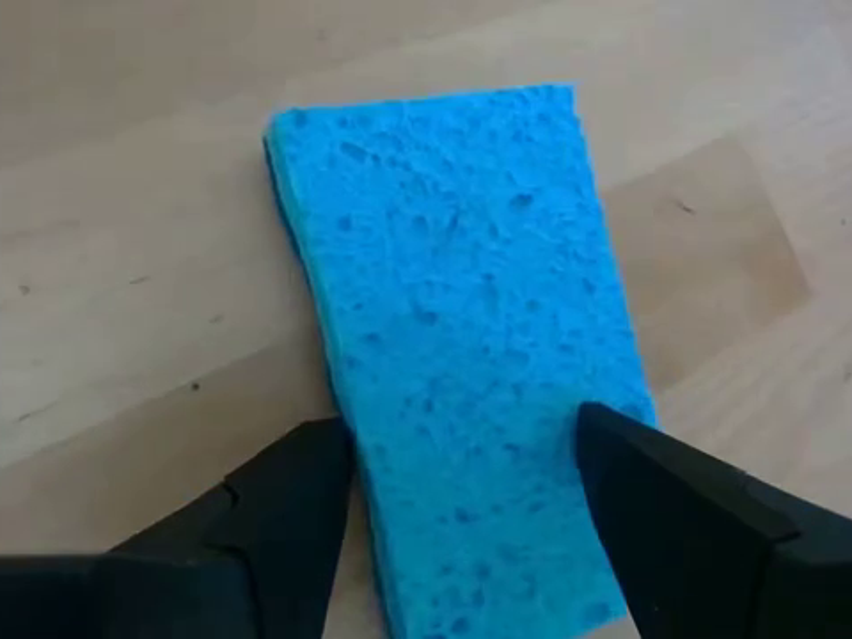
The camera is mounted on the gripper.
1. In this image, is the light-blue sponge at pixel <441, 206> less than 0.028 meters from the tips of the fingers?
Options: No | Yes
No
